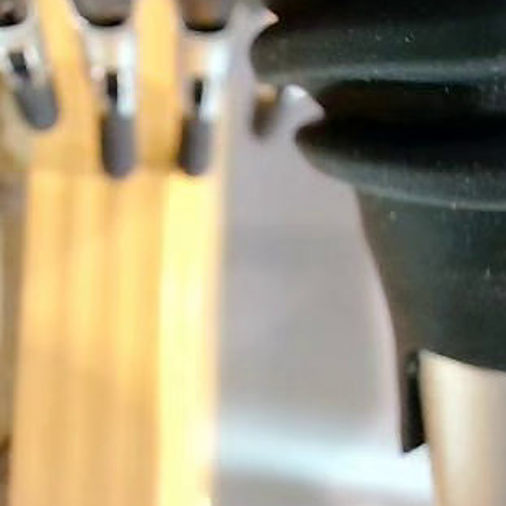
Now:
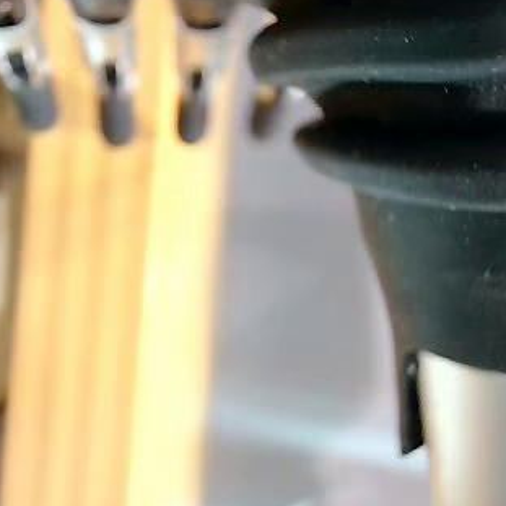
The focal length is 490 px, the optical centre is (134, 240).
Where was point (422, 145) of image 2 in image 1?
on the gripper
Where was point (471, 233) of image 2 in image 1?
on the gripper
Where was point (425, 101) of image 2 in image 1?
on the gripper
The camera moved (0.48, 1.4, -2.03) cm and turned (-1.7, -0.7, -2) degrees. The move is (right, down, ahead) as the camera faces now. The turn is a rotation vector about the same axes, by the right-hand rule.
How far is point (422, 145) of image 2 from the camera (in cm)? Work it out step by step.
Same point in image 1: it moves with the camera, so can't triangulate
Depth ≈ 6.1 cm
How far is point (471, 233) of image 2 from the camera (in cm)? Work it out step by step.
Same point in image 1: it moves with the camera, so can't triangulate
Depth ≈ 6.8 cm
